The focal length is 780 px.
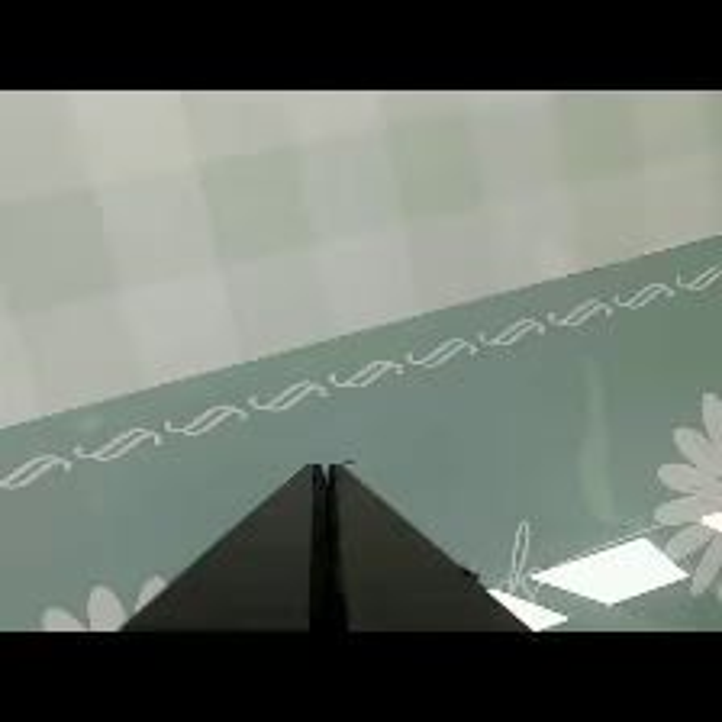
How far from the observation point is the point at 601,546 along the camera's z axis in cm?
37.6

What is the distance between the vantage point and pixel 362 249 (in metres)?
0.320

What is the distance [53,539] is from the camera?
300 millimetres

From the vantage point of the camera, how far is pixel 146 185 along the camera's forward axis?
0.952 ft

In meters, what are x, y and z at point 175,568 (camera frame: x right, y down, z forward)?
(-0.065, 0.080, 0.315)

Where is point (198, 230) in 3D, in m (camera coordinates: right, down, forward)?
(-0.053, -0.055, 0.299)

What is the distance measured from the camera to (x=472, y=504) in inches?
13.85

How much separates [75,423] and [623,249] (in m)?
0.252

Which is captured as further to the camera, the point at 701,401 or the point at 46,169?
the point at 701,401

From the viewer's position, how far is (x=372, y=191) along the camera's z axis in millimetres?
317

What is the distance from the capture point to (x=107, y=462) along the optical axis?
0.990 feet

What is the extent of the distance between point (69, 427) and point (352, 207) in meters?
0.141

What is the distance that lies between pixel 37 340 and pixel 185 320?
5.5cm

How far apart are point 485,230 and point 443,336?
0.162 ft

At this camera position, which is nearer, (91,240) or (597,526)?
(91,240)

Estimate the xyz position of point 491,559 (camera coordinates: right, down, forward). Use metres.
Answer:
(0.072, 0.086, 0.359)

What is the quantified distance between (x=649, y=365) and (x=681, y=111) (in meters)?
0.118

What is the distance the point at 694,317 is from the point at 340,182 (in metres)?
0.189

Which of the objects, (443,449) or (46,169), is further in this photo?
(443,449)

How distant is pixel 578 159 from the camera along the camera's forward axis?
0.343 metres

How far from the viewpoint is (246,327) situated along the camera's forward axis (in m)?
0.310
